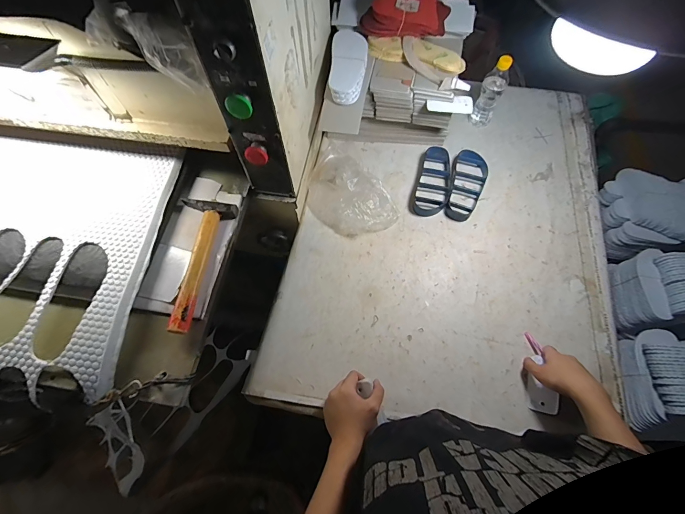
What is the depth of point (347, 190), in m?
0.794
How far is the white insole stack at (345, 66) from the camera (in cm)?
77.9
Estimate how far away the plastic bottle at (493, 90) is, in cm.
88.5
